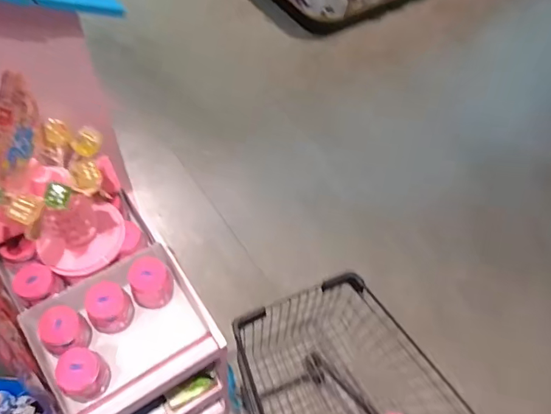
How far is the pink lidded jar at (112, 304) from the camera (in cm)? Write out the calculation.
Edges: (108, 280), (108, 333)
Actual size ≈ 8.1 cm
Size in pixels = 333 − 280 = 53 px
Focal length ≈ 460 px
Depth = focal length × actual size ÷ size in pixels = 460 × 8.1 ÷ 53 = 70.3 cm
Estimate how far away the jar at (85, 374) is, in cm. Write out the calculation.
Edges: (54, 374), (110, 374)
Actual size ≈ 7.9 cm
Size in pixels = 110 − 54 = 56 px
Depth = focal length × actual size ÷ size in pixels = 460 × 7.9 ÷ 56 = 64.9 cm
